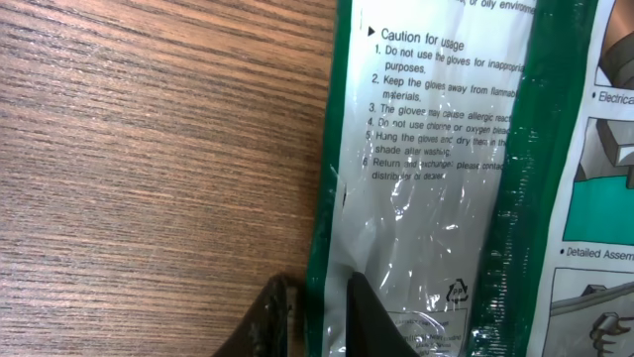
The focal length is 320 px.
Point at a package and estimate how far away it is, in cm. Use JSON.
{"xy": [428, 60], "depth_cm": 8.8}
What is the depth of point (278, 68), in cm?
8.8
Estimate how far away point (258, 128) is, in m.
0.089
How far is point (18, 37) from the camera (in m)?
0.074
